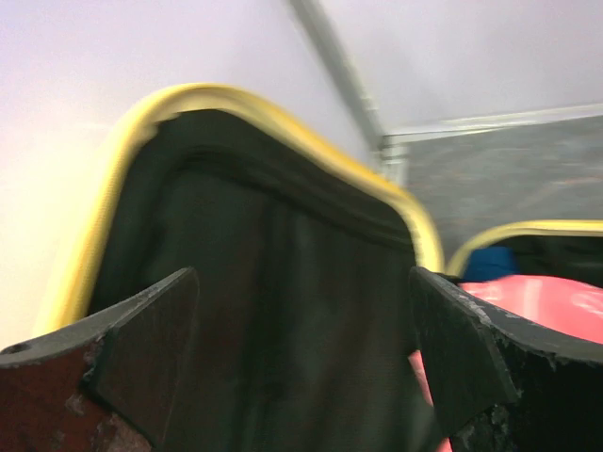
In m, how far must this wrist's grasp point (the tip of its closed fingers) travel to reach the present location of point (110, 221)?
0.122

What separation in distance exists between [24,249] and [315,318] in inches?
9.06

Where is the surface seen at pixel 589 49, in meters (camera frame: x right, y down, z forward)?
(0.389, -0.243, 0.502)

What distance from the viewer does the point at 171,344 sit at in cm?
11.7

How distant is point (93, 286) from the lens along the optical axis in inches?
7.66

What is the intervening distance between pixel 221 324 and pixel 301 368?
0.316ft

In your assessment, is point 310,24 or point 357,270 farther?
point 310,24

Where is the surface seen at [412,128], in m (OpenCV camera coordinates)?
(0.208, -0.192, 0.728)

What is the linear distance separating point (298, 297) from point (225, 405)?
0.105m

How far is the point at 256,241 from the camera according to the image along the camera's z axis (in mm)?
303

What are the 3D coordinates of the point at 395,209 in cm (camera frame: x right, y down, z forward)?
(10.3, -1.8, 43.1)

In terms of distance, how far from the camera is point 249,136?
0.283m

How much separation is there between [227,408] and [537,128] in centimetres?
63.2

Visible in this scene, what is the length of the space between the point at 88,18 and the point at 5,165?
0.429ft

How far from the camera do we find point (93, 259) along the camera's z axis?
19.4 centimetres

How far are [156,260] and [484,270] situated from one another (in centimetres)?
36.3

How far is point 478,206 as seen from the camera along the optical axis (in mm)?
599

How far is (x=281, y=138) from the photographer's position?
0.303m

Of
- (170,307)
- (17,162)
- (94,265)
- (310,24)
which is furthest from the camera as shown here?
(310,24)

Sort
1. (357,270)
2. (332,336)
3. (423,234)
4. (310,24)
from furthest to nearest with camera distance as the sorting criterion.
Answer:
(310,24), (423,234), (357,270), (332,336)

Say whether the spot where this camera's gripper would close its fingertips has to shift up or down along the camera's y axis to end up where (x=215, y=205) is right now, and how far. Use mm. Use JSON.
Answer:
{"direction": "up", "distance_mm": 34}

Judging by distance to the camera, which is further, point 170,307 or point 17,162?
point 17,162

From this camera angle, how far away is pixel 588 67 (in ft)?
1.720

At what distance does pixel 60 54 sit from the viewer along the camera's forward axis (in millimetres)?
258

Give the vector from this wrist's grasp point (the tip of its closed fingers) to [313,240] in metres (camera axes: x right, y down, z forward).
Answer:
(0.008, -0.005, 0.200)

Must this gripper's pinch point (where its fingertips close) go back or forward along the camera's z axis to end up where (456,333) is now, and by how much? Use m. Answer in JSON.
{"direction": "back", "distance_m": 0.050}

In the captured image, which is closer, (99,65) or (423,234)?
(99,65)
